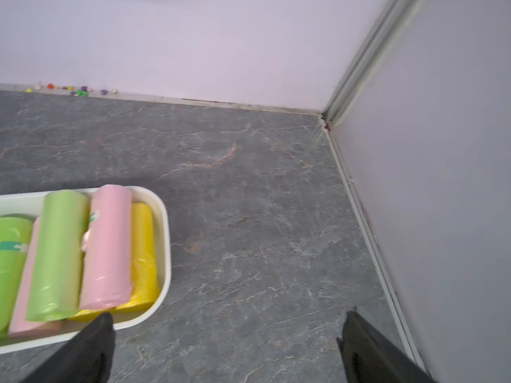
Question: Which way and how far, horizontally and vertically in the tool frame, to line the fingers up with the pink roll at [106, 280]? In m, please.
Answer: The gripper should go 0.127 metres left and 0.099 metres down.

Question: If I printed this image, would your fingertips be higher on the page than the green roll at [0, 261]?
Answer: No.

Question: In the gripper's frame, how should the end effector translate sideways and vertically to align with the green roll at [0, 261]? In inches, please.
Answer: You'd move 10.4 inches left and 4.0 inches down.

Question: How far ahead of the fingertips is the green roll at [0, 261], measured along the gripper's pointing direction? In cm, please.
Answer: It's 15.1 centimetres.

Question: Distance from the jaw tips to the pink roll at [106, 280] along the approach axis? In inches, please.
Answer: Roughly 4.8 inches ahead of the tips.

